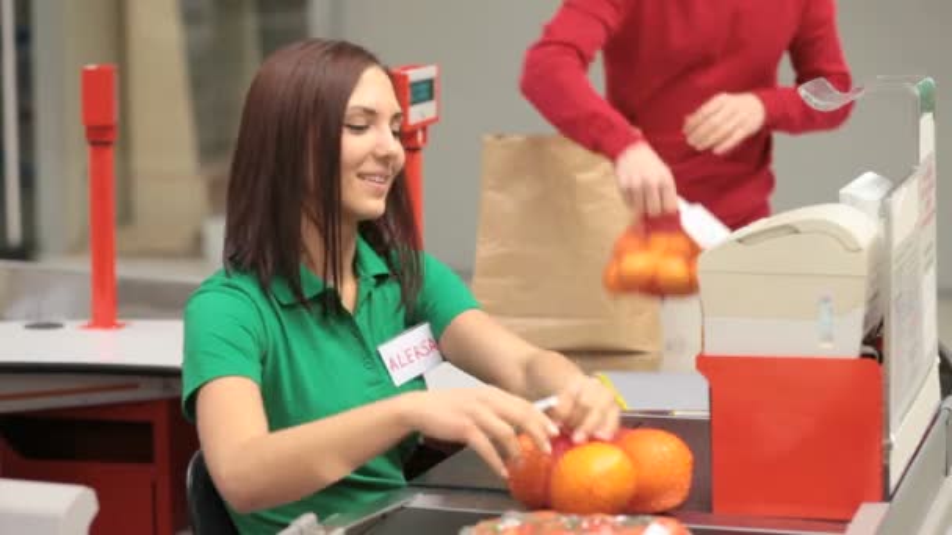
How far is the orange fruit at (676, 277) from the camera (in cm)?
347.7
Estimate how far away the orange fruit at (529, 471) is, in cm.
249.5
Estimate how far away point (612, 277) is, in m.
3.572
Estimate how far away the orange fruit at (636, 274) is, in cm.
352.3
